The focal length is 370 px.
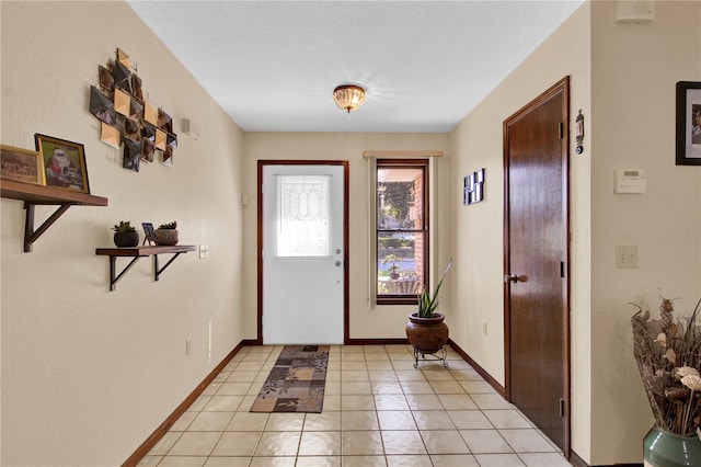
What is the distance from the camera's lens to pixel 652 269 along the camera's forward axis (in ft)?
6.01

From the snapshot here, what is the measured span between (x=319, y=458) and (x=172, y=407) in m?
1.04

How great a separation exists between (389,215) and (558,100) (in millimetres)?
2350

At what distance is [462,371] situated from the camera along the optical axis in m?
3.36

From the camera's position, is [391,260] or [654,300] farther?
[391,260]

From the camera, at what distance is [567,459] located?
2.00 metres

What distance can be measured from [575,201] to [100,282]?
2.37 m

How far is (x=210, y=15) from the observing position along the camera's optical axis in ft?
6.45

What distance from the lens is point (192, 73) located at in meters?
2.68

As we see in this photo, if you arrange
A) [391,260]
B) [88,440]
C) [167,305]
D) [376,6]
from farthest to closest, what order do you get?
[391,260]
[167,305]
[376,6]
[88,440]

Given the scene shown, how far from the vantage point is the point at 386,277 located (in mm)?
4242

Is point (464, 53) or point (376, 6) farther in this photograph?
point (464, 53)

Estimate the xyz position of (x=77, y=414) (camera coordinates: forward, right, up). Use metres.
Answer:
(1.51, -1.12, -0.74)

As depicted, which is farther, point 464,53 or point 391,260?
point 391,260

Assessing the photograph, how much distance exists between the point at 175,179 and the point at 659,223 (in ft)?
9.14

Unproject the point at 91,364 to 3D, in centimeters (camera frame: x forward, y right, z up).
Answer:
(159, -112, -57)

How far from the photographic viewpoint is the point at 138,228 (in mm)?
1979

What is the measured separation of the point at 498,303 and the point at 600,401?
1.10 metres

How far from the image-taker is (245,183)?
4125 millimetres

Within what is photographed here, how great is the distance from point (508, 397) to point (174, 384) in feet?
7.67

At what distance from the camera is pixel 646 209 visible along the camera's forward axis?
1.83m

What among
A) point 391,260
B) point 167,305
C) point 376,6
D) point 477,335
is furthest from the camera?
point 391,260

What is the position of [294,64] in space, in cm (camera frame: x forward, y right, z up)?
(251, -38, 115)
